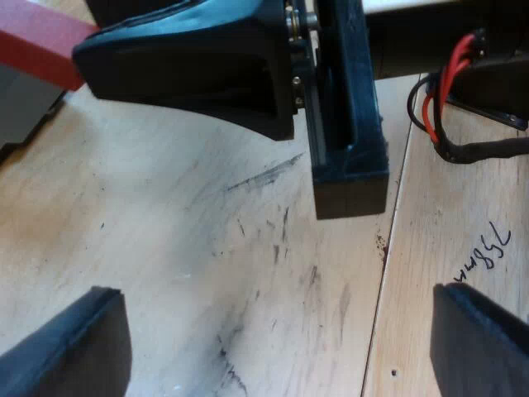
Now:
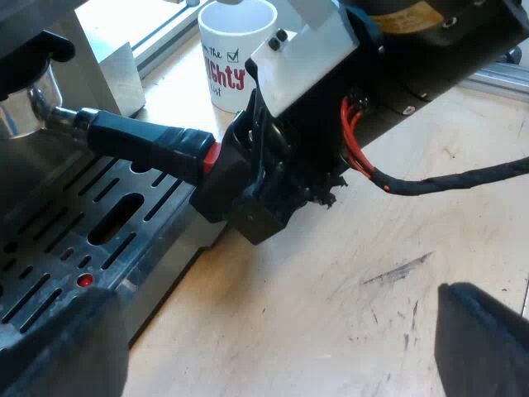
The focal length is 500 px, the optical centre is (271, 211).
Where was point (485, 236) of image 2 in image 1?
hidden
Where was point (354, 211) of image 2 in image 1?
hidden
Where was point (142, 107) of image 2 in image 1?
out of view
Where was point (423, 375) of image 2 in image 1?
[295, 289]
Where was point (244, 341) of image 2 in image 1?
[76, 264]
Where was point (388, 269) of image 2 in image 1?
[256, 172]
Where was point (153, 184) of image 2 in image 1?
out of view
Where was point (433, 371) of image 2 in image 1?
[305, 284]
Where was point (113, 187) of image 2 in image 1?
out of view
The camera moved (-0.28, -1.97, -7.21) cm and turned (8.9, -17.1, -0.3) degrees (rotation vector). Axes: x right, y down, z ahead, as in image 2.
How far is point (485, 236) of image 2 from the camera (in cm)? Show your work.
In image 1: hidden, so can't triangulate
Estimated depth ~ 43.2 cm
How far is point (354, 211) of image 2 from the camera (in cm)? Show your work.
In image 1: hidden, so can't triangulate
Estimated depth ~ 45.5 cm
